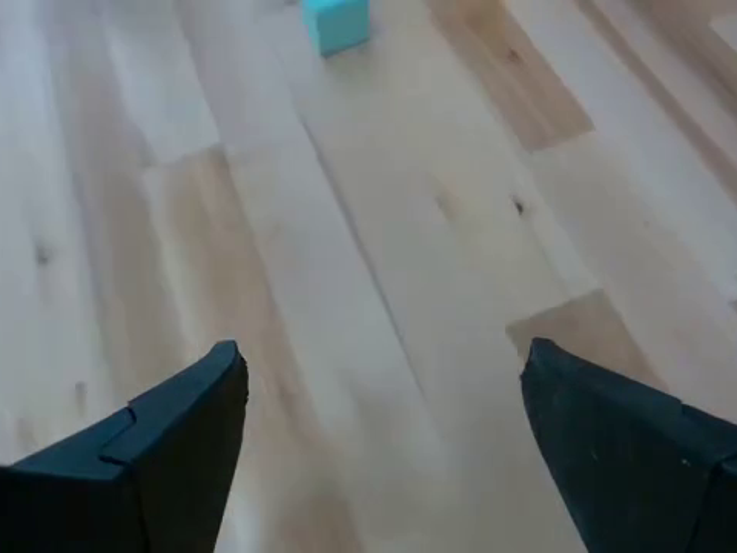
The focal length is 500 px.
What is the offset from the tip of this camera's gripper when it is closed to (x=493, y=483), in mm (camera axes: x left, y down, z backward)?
(-44, 58, -80)

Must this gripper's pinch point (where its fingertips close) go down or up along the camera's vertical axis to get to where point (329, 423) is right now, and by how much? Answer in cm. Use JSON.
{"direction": "down", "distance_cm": 3.9}

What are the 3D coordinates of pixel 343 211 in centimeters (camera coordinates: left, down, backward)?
(1.3, -3.1, -24.0)

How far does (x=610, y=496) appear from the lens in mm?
79

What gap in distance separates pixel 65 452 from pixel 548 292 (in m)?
0.20

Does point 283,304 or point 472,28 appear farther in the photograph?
point 472,28

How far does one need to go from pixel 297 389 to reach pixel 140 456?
15.0cm

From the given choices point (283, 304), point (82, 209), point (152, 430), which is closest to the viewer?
point (152, 430)

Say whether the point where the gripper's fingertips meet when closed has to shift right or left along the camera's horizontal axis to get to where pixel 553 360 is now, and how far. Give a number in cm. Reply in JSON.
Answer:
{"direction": "right", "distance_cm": 3.2}

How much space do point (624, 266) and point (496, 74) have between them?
12.1 cm

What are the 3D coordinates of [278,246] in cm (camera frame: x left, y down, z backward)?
(4.3, -1.4, -23.4)

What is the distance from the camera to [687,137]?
250 mm

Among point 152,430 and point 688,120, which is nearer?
point 152,430

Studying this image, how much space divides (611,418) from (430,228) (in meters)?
0.16

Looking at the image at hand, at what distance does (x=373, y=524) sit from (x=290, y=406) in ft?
0.18

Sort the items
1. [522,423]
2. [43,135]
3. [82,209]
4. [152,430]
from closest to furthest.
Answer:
[152,430]
[522,423]
[82,209]
[43,135]

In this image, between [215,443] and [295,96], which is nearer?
[215,443]

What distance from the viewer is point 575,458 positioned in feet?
0.29

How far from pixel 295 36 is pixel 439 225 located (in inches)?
5.85

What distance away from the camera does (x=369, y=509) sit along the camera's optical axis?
187mm

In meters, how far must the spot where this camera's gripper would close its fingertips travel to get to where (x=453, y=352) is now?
0.11

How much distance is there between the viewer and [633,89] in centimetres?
26.3

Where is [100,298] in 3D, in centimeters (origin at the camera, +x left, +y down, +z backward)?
(12.7, 1.1, -22.6)

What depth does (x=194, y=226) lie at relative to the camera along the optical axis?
0.787 ft

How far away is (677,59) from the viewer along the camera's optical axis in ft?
0.88

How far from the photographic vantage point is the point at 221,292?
8.87 inches

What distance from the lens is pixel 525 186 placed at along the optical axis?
24.2cm
